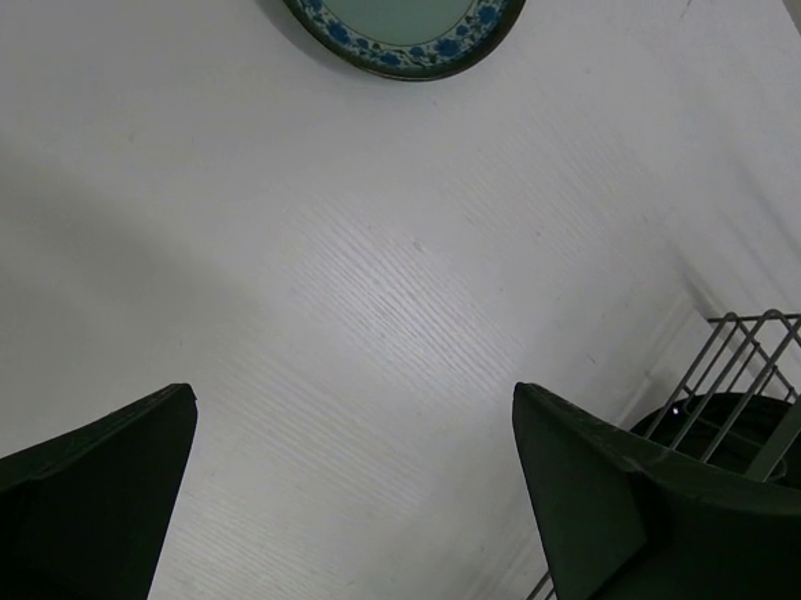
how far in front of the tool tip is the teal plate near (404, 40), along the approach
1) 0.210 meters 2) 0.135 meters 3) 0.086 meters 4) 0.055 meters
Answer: 1
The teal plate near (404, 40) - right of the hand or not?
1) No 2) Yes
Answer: 2
